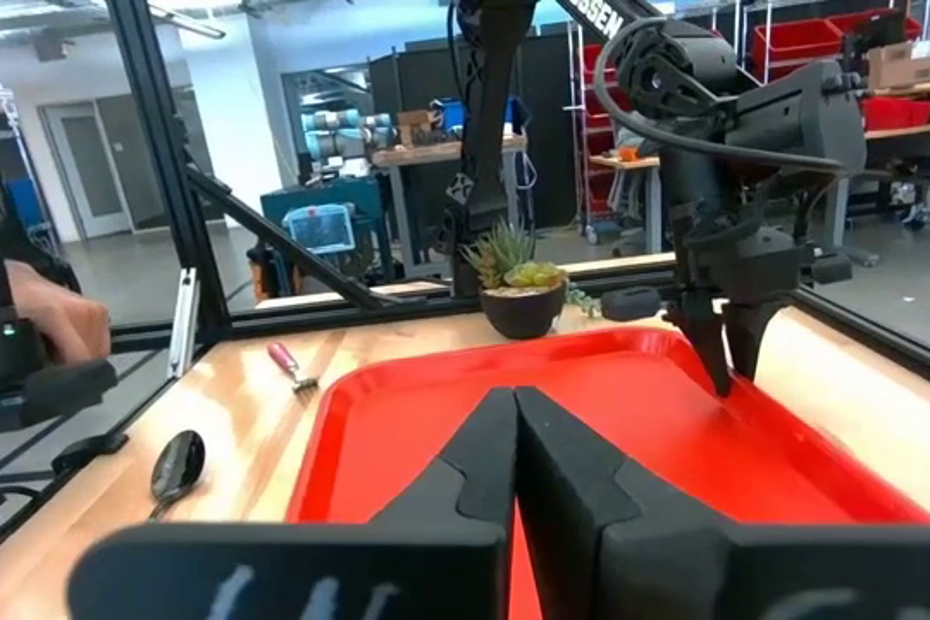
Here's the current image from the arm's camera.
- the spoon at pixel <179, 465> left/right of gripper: left
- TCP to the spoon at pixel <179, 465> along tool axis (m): 0.262
